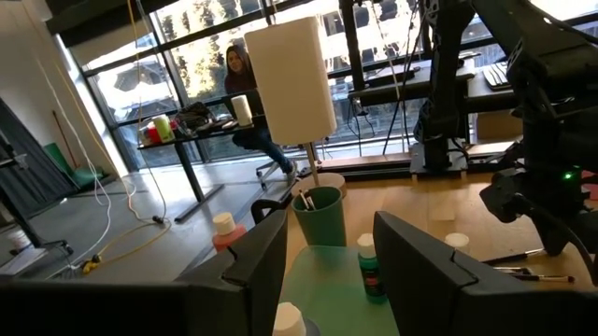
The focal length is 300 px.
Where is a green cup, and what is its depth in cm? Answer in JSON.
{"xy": [320, 220], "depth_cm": 47.3}
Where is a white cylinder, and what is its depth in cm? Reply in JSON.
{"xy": [241, 107], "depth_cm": 225.4}
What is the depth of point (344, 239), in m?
0.521
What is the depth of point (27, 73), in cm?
383.8
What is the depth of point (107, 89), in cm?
429.1
